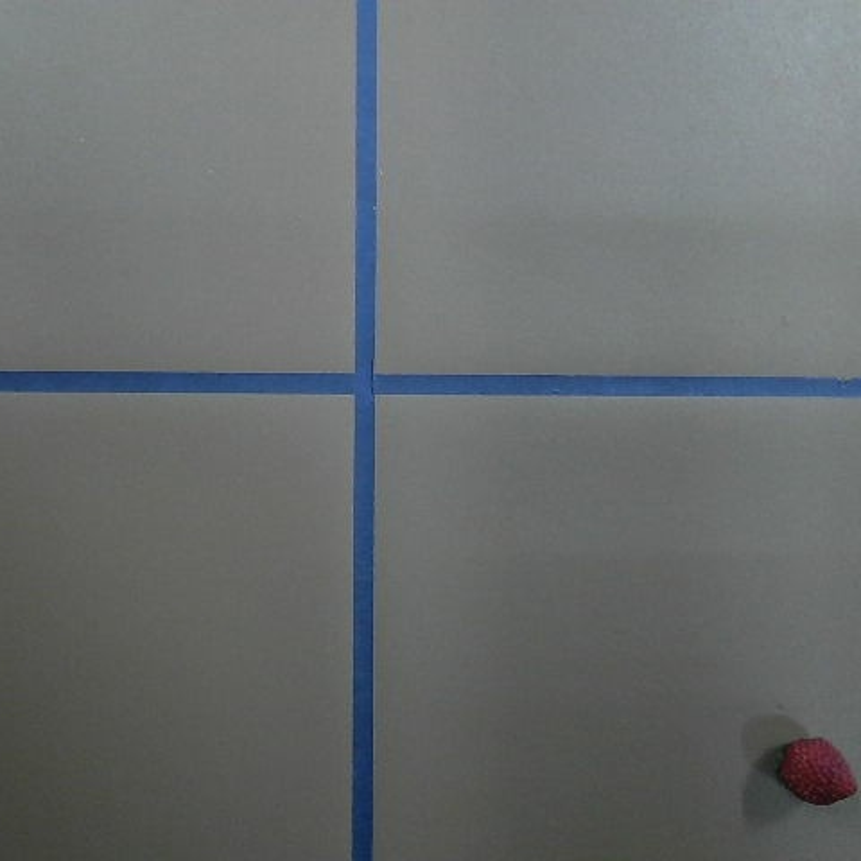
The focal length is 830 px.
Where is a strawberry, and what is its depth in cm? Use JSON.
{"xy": [817, 772], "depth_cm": 38.4}
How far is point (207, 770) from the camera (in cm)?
39.9
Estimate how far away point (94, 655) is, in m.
0.397
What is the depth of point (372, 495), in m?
0.401
